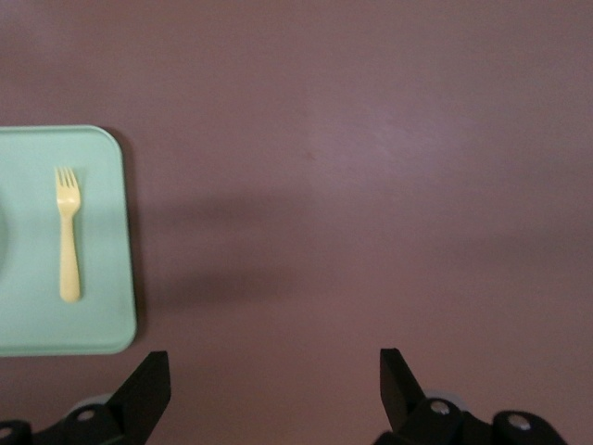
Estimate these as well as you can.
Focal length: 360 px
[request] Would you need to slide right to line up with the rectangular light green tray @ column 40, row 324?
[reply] no
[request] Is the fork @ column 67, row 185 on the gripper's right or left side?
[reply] left
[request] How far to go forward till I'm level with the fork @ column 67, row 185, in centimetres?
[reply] 25 cm
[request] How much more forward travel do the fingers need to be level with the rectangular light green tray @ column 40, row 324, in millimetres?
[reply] 257 mm
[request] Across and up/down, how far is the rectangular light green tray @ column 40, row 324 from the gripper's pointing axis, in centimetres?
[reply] 30 cm to the left, 9 cm down
